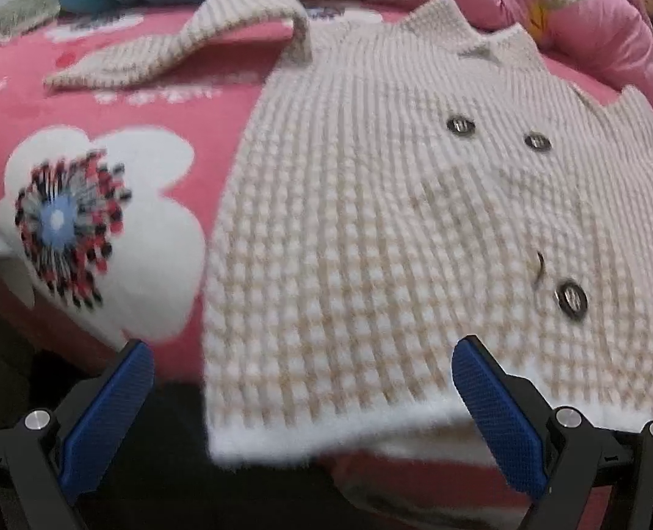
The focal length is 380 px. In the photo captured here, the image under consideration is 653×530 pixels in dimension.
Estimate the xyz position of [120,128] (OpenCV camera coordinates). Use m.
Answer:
(-0.183, -0.120, 0.283)

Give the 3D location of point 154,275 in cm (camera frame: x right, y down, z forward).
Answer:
(-10.7, 0.8, 21.8)

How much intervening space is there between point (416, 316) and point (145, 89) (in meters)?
0.35

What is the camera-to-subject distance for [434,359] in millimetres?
175

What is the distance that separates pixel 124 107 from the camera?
30.8cm

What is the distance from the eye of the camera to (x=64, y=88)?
1.105ft

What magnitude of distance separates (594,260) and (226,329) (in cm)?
25.0

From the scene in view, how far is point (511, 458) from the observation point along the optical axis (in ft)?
0.24

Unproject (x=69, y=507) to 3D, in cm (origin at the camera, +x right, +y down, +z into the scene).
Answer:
(-4.2, 4.2, 4.2)

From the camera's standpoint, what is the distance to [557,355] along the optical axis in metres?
0.17

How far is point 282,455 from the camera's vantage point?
6.38 inches

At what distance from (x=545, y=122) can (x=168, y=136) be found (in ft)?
1.34

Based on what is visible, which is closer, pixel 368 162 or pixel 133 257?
pixel 133 257

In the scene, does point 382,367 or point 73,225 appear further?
point 73,225

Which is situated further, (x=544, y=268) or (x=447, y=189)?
(x=447, y=189)

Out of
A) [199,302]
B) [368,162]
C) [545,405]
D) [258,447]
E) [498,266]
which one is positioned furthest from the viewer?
[368,162]

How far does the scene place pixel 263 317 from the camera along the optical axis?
7.56 inches

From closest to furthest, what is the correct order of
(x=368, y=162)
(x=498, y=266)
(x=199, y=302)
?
(x=498, y=266) < (x=199, y=302) < (x=368, y=162)

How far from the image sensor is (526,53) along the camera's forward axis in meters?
0.47

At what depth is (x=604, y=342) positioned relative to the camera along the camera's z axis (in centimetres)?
18.4

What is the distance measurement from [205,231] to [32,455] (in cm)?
19.1

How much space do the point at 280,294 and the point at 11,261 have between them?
258 mm

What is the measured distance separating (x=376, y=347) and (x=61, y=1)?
37.55 inches
